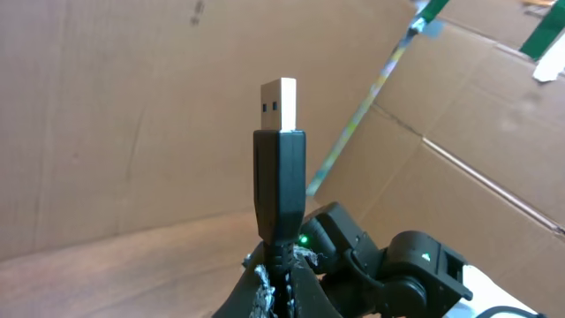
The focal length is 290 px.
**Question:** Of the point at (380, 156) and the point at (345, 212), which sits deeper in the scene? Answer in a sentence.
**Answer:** The point at (380, 156) is further away.

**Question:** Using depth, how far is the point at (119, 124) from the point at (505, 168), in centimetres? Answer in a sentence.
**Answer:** I'd say 93.9 cm.

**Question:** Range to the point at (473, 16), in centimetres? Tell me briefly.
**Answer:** Approximately 79.2 cm.

